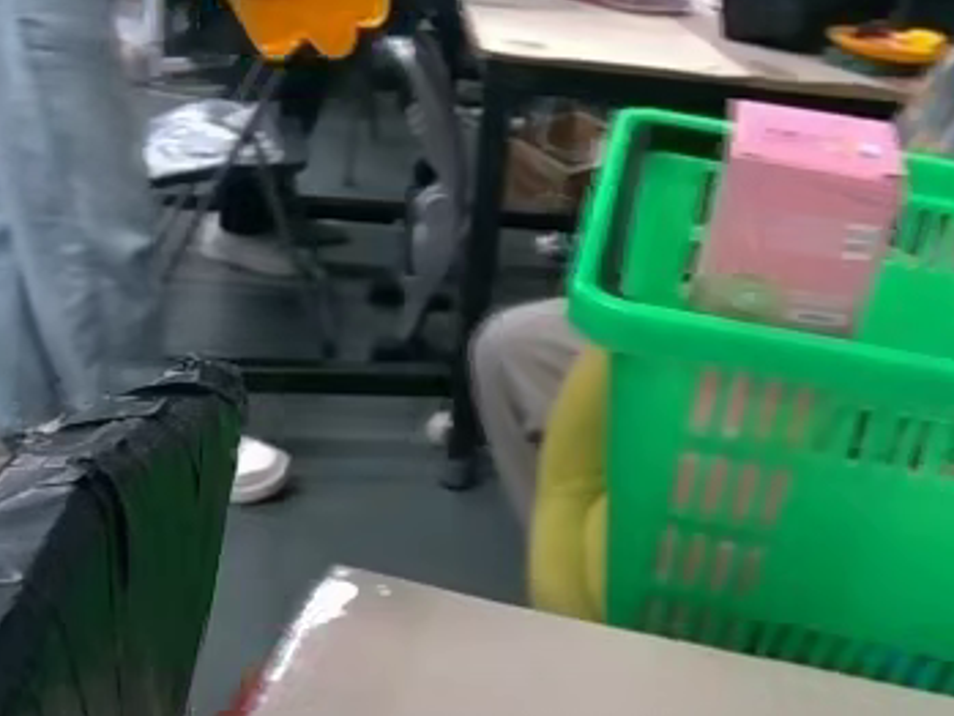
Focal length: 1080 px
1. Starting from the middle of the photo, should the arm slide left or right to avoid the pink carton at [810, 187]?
left
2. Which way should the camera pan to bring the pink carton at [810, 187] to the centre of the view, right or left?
right
